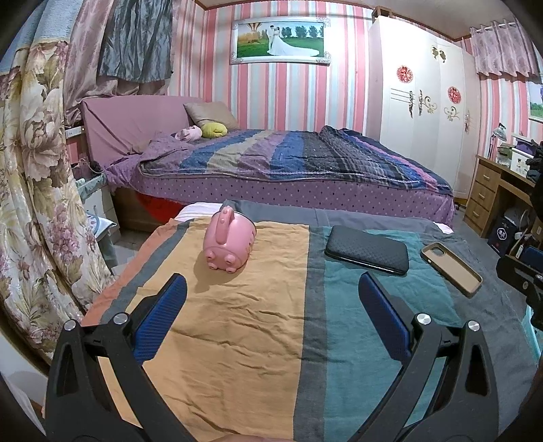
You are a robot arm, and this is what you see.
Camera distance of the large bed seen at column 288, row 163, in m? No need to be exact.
About 0.93m

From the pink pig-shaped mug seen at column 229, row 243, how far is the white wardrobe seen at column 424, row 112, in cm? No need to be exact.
About 253cm

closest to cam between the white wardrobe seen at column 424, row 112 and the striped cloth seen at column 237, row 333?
The striped cloth

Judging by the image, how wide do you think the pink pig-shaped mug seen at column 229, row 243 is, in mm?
About 71mm

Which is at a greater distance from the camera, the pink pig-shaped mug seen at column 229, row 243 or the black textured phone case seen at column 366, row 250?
The black textured phone case

